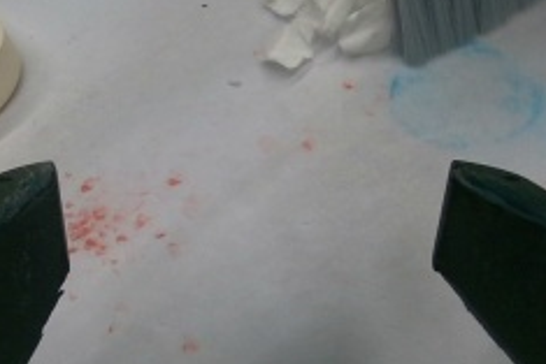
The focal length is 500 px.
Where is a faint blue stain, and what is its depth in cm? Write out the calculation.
Location: (465, 103)
Opposite edges: (403, 125), (529, 76)
Apparent size = √((529 − 403)² + (125 − 76)²) = 135 px
Actual size ≈ 4.3 cm
Distance from the camera = focal length × actual size / apparent size = 500 × 4.3 / 135 = 15.9 cm
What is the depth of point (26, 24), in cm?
24.7
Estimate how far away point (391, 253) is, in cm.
13.7
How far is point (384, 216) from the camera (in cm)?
14.3
